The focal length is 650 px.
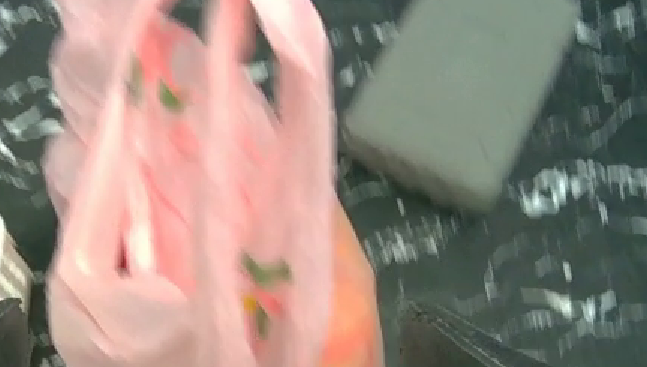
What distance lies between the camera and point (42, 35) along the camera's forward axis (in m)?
0.558

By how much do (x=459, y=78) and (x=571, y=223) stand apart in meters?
0.137

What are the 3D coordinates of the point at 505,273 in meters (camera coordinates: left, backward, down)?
(-0.129, -0.494, 0.066)

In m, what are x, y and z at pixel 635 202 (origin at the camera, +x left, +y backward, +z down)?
(-0.231, -0.529, 0.016)

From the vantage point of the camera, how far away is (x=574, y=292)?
0.492m

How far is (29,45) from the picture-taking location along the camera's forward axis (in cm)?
55.3

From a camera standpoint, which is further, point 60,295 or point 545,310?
point 545,310

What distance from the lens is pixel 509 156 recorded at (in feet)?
1.595

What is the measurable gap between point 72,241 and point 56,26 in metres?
0.327

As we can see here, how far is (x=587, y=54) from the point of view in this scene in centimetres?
58.9

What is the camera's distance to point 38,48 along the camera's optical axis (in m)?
0.551

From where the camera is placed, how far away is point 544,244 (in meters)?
0.507

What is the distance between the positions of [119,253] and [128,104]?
0.076 m

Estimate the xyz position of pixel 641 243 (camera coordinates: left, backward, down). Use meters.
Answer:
(-0.230, -0.514, 0.045)

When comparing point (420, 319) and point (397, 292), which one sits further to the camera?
point (397, 292)

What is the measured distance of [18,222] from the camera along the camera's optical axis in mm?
477

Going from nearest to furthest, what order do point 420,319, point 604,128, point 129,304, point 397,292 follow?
1. point 420,319
2. point 129,304
3. point 397,292
4. point 604,128

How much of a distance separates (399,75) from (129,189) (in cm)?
25.7

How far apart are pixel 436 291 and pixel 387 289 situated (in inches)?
1.39

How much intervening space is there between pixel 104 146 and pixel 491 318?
30.5 cm

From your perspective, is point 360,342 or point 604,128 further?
point 604,128

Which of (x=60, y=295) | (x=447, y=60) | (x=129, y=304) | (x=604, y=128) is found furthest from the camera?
(x=604, y=128)

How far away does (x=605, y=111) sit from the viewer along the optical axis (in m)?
0.565
